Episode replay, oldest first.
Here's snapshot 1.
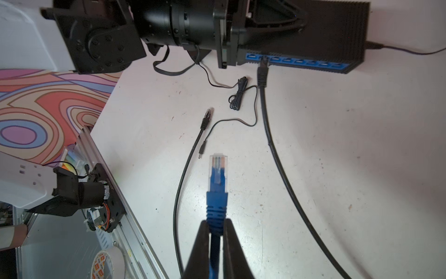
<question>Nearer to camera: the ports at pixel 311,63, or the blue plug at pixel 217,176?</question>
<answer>Comparing the ports at pixel 311,63 with the blue plug at pixel 217,176, the nearer to the camera is the blue plug.</answer>
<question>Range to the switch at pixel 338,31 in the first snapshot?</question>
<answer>The distance between the camera and the switch at pixel 338,31 in the first snapshot comes out to 0.176 meters.</answer>
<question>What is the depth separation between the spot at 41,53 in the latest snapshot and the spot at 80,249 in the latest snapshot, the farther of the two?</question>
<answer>Measured from the camera, the spot at 80,249 in the latest snapshot sits behind the spot at 41,53 in the latest snapshot by 0.302 meters.</answer>
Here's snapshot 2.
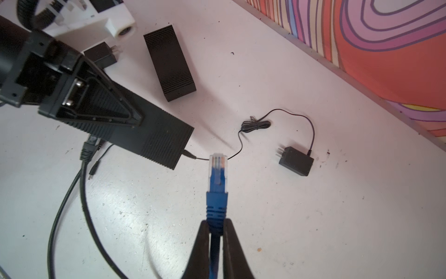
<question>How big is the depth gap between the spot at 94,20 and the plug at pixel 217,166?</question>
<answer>Relative to the camera, the spot at 94,20 is deeper than the plug at pixel 217,166 by 0.070 meters.</answer>
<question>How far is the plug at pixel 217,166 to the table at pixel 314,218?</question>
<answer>A string stretched from the plug at pixel 217,166 to the table at pixel 314,218 would measure 0.308 meters.</answer>
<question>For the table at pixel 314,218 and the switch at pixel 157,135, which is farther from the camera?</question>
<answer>Given the table at pixel 314,218 and the switch at pixel 157,135, the farther one from the lens is the table.</answer>
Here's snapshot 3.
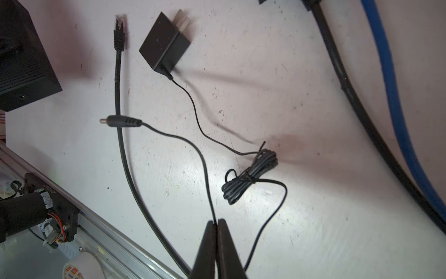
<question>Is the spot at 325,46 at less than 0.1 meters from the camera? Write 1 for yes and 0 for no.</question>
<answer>0</answer>
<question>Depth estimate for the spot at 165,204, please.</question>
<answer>The z-distance from the camera to the spot at 165,204 is 0.219 meters.</answer>
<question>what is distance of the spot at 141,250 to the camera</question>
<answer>Along the camera's viewing axis, the spot at 141,250 is 0.246 meters out.</answer>
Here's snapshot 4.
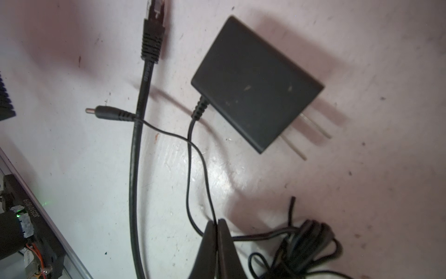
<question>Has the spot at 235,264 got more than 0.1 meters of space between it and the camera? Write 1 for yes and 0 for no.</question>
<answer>0</answer>
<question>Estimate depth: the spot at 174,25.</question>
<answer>From where the picture was taken, the spot at 174,25 is about 0.107 meters away.</answer>
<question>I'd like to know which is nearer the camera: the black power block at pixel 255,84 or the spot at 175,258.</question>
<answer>Of the two, the black power block at pixel 255,84 and the spot at 175,258, the one nearest the camera is the black power block at pixel 255,84.</answer>
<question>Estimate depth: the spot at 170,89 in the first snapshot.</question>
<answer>From where the picture was taken, the spot at 170,89 in the first snapshot is about 0.416 meters away.</answer>
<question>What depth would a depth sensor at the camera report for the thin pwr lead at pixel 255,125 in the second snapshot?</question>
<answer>Looking through the camera, the thin pwr lead at pixel 255,125 in the second snapshot is about 0.325 meters away.</answer>
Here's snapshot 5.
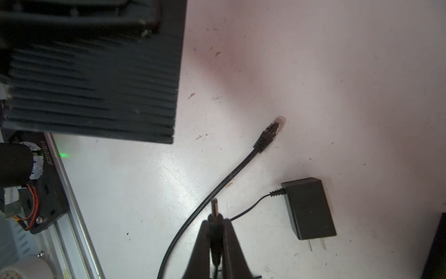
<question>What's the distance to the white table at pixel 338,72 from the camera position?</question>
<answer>The white table at pixel 338,72 has a depth from the camera of 0.180 meters.</answer>
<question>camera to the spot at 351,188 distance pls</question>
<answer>The spot at 351,188 sits 0.166 meters from the camera.</answer>
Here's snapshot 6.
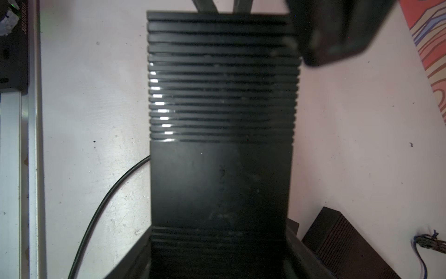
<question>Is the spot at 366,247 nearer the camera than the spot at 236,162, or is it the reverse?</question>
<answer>Between the spot at 366,247 and the spot at 236,162, the one closer to the camera is the spot at 236,162.</answer>
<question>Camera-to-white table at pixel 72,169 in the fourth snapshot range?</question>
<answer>From the lens, the white table at pixel 72,169 in the fourth snapshot is about 0.193 meters away.</answer>
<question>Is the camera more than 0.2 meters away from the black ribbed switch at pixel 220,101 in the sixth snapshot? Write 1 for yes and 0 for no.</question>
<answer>0</answer>
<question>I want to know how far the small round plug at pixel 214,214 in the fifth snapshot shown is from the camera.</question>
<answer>The z-distance from the camera to the small round plug at pixel 214,214 in the fifth snapshot shown is 0.099 meters.</answer>
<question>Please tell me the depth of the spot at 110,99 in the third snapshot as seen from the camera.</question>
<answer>The distance between the camera and the spot at 110,99 in the third snapshot comes out to 0.246 meters.</answer>
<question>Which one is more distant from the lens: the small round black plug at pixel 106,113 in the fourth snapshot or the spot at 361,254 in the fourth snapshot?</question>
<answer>Between the small round black plug at pixel 106,113 in the fourth snapshot and the spot at 361,254 in the fourth snapshot, the one lying at greater depth is the small round black plug at pixel 106,113 in the fourth snapshot.</answer>
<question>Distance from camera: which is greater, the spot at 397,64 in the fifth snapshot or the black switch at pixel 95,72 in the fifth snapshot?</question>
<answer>Seen from the camera, of the spot at 397,64 in the fifth snapshot and the black switch at pixel 95,72 in the fifth snapshot the further one is the spot at 397,64 in the fifth snapshot.</answer>
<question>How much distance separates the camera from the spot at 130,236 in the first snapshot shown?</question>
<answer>The distance between the lens and the spot at 130,236 in the first snapshot shown is 0.373 meters.</answer>
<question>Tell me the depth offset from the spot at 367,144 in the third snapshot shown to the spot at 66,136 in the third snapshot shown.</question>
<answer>The additional distance from the camera to the spot at 66,136 in the third snapshot shown, beyond the spot at 367,144 in the third snapshot shown, is 0.177 meters.</answer>
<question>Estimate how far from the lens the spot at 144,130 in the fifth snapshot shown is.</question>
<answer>Seen from the camera, the spot at 144,130 in the fifth snapshot shown lies at a depth of 0.073 meters.</answer>
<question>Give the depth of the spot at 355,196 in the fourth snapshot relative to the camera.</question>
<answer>The estimated depth of the spot at 355,196 in the fourth snapshot from the camera is 0.076 meters.</answer>
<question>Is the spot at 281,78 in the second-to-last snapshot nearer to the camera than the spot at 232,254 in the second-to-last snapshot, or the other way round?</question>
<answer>Between the spot at 281,78 in the second-to-last snapshot and the spot at 232,254 in the second-to-last snapshot, the nearer to the camera turns out to be the spot at 232,254 in the second-to-last snapshot.</answer>
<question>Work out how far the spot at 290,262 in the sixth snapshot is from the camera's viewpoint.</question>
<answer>Looking through the camera, the spot at 290,262 in the sixth snapshot is about 0.072 meters away.</answer>
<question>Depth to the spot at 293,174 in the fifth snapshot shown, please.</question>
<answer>The image puts the spot at 293,174 in the fifth snapshot shown at a depth of 0.179 meters.</answer>
